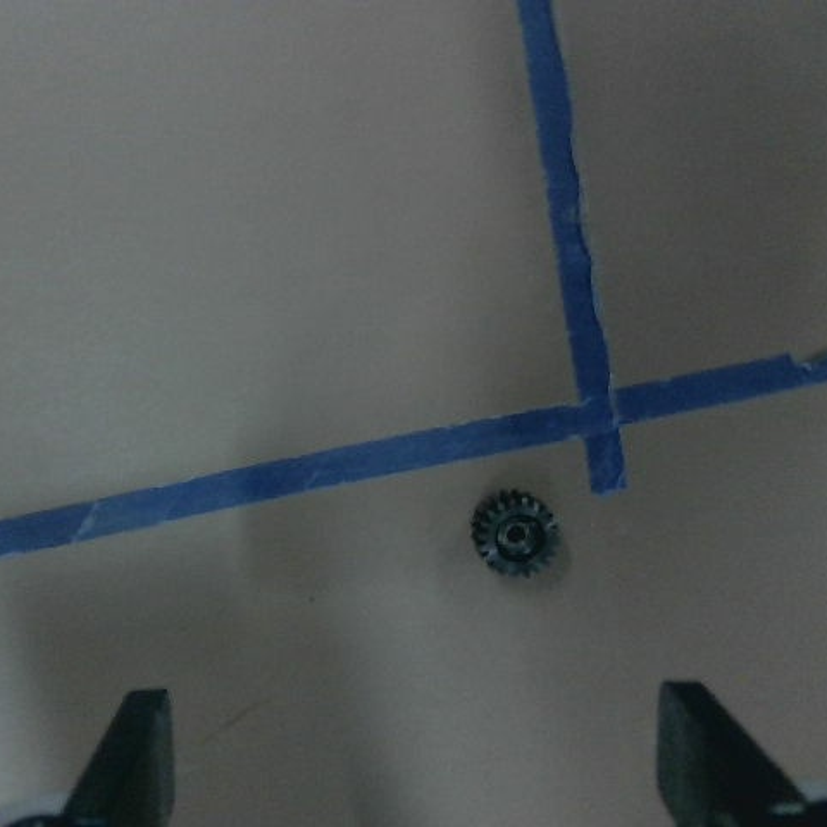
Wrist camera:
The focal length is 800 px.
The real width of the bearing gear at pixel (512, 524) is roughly 2.4 cm.
